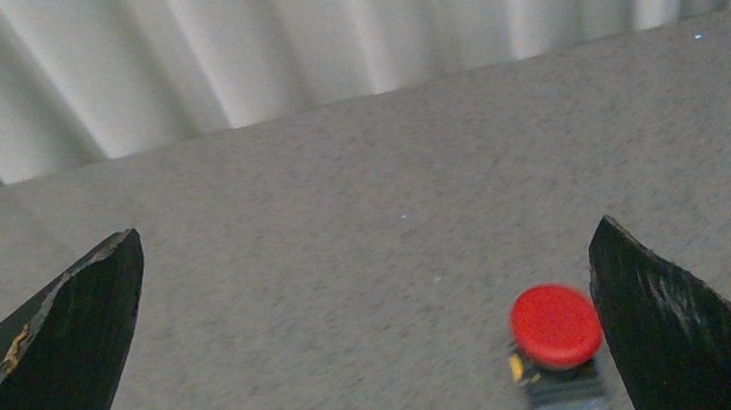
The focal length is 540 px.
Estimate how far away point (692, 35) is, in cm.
47.4
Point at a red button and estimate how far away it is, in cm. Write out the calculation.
Location: (558, 326)
Opposite edges: (541, 284), (569, 369)
Size in the image = √((569 - 541)² + (369 - 284)²) = 89 px
Real size ≈ 3.8 cm
Distance from the camera = focal length · real size / size in the image = 540 · 3.8 / 89 = 23.1 cm
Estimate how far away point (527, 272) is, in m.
0.35
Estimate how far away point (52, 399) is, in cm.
7.1
